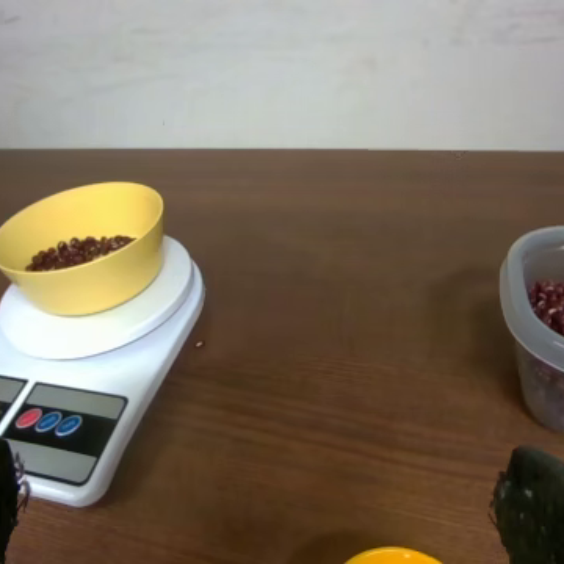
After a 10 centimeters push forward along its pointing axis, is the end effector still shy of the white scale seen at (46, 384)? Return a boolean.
True
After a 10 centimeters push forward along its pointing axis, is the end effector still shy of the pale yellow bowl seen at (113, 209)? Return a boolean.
True
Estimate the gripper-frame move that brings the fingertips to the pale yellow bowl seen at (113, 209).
Left by 11.9 centimeters; down by 4.2 centimeters; forward by 30.9 centimeters.
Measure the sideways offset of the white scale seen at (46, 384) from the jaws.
Left by 13.7 centimeters.
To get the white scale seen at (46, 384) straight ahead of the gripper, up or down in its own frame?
Down.
